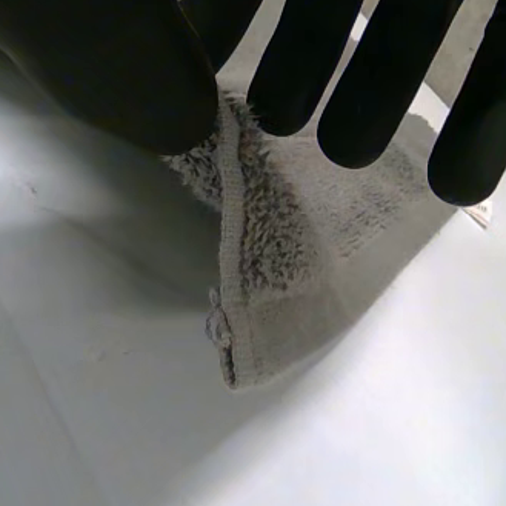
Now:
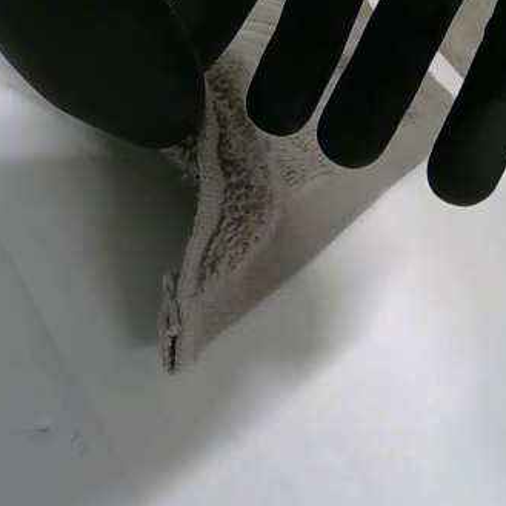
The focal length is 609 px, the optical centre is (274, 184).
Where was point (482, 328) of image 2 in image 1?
[502, 416]
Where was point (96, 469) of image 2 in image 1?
out of view
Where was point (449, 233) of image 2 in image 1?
[466, 312]
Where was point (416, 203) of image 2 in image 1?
[432, 284]
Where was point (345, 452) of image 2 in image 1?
out of view
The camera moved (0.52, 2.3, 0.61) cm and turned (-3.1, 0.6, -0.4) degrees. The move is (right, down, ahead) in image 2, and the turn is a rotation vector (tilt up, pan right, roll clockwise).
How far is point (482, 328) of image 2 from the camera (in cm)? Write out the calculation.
Match in image 1: (502, 416)
Lens distortion: small
Without the rotation = (502, 416) rotated by (3.1, -0.6, 0.4) degrees = (489, 380)
Shift in y = 380 − 328 = 52 px
Pixels from centre = 380 − 184 = 196 px
Depth = (focal length × move down − pixels from centre × move ahead) ÷ shift = (609 × 2.3 − 196 × 0.61) ÷ 52 = (1400.7 − 119.56) ÷ 52 = 1281.14 ÷ 52 = 24.6 cm
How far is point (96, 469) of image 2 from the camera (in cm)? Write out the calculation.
Match in image 1: out of view, so can't triangulate
Estimated depth ≈ 10.5 cm
